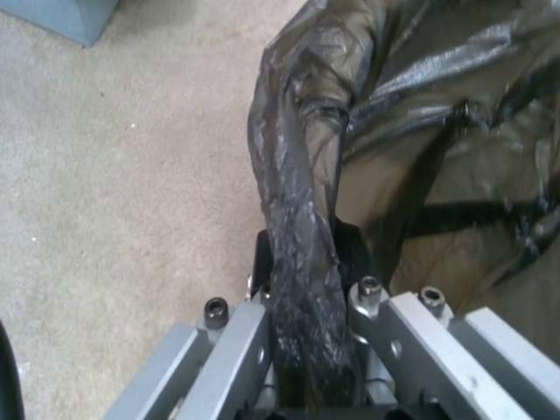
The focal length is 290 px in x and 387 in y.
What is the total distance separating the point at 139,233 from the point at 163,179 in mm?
64

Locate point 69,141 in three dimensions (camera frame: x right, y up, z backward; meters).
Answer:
(-0.276, 0.070, -0.377)

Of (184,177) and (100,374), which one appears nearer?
(100,374)

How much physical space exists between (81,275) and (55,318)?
43mm

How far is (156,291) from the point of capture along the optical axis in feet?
1.16

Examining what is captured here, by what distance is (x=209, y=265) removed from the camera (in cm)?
38.2

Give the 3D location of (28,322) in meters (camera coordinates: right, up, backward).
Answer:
(-0.276, -0.092, -0.314)

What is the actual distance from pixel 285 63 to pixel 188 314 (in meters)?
0.29

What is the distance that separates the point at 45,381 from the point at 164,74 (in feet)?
1.10

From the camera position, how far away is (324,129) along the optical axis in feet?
0.40

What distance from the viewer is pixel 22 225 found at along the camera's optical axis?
336 millimetres

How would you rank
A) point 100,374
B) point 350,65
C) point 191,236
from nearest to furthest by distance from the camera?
1. point 350,65
2. point 100,374
3. point 191,236

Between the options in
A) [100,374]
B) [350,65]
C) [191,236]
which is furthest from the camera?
[191,236]

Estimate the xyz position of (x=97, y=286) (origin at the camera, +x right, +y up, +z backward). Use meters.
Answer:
(-0.217, -0.067, -0.340)

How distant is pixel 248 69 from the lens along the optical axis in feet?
1.60

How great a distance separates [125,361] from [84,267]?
100 millimetres

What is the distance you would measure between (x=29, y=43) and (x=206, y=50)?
243mm

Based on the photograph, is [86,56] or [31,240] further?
[86,56]

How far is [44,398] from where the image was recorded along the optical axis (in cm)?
30.0

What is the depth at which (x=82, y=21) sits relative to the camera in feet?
1.36

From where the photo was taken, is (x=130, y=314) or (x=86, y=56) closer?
(x=130, y=314)

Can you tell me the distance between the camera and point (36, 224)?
1.117 feet

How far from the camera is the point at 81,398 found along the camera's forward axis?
30.8cm
